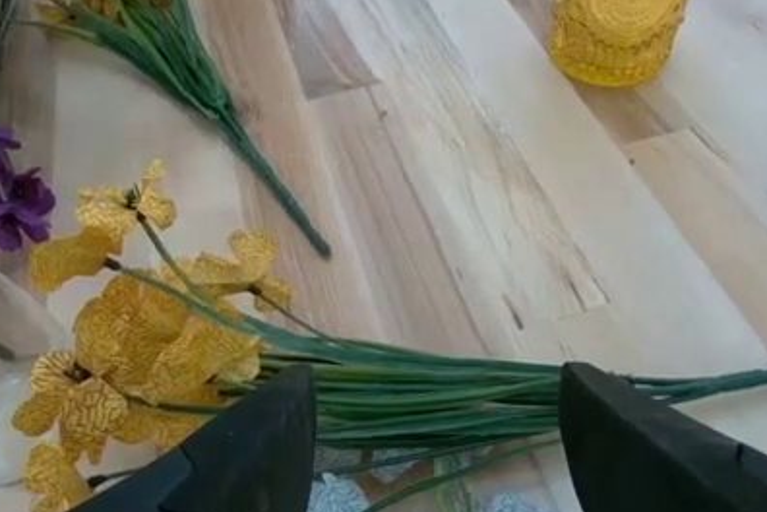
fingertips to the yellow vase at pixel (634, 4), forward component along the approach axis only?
~0.226 metres.
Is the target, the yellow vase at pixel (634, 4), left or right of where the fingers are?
Right.
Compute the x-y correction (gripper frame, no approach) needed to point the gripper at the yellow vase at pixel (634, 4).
0.111 metres right, 0.076 metres up.
